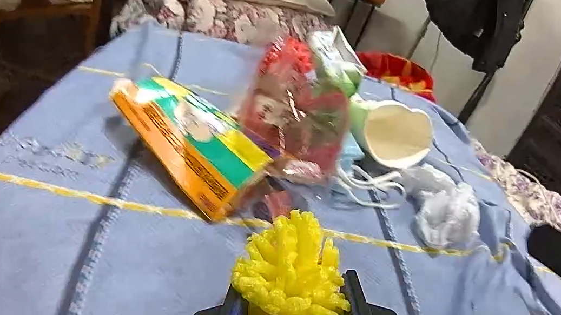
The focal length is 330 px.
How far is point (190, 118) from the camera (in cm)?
17.9
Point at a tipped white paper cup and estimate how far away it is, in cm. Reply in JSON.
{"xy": [397, 133], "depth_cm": 24.7}
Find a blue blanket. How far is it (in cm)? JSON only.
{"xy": [52, 262], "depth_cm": 11.3}
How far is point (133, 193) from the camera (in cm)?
16.2
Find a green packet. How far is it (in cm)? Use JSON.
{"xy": [332, 69], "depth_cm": 18.4}
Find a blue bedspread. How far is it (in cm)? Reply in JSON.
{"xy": [25, 285], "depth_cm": 9.9}
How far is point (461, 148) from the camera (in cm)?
42.2
